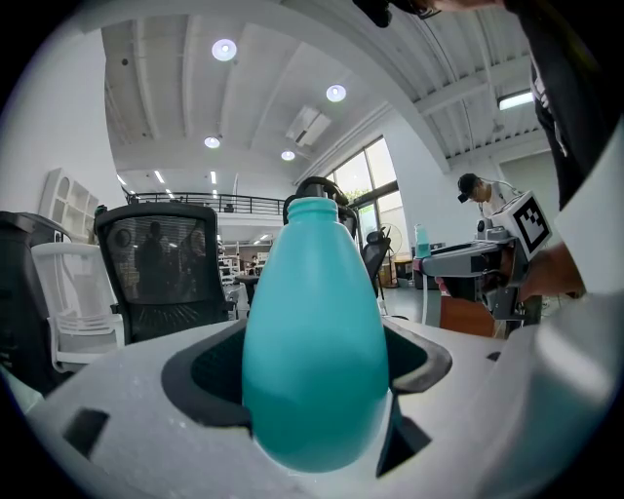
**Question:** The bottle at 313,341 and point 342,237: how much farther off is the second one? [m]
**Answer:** 0.03 meters

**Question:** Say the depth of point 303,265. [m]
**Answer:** 0.08 meters

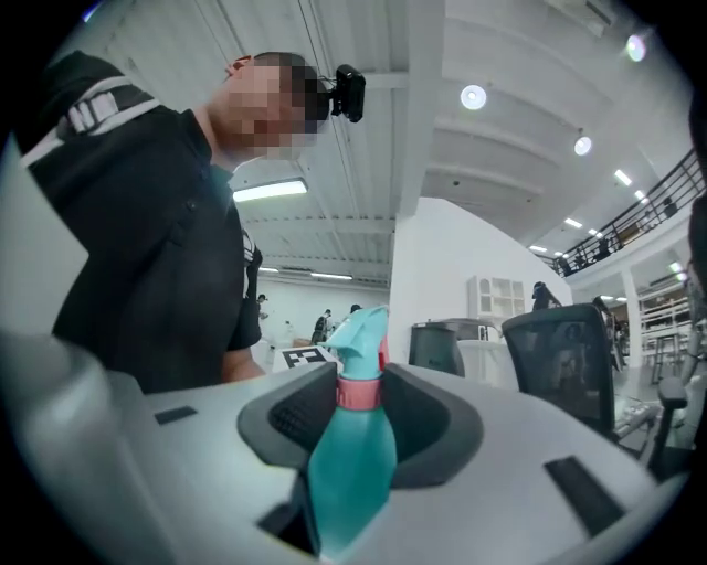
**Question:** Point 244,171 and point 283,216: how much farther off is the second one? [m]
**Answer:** 1.05 meters

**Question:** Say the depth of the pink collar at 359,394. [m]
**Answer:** 0.08 meters

